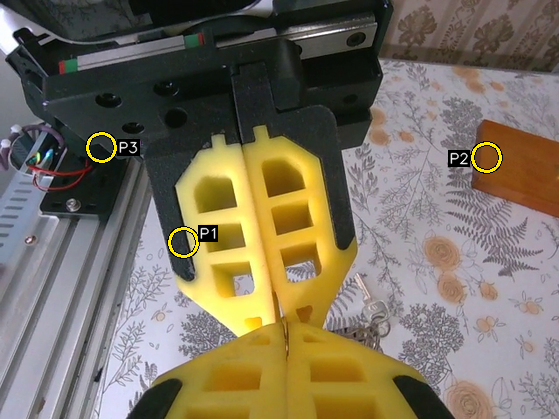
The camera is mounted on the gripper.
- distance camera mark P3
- approx. 37.3 cm
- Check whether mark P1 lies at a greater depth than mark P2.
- no
